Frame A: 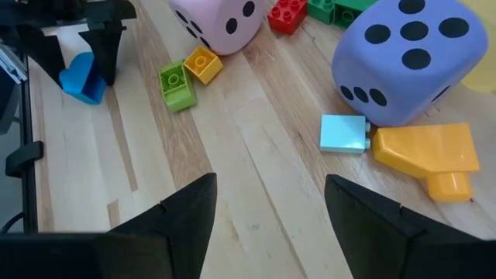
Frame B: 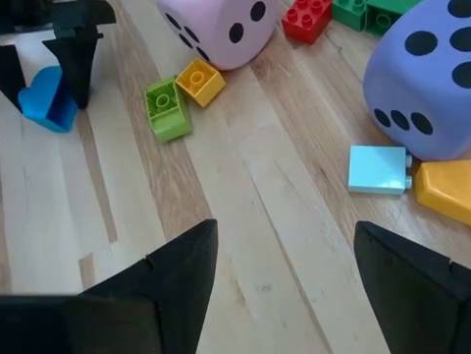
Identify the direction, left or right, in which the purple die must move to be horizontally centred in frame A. left
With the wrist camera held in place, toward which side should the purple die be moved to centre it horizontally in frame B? left
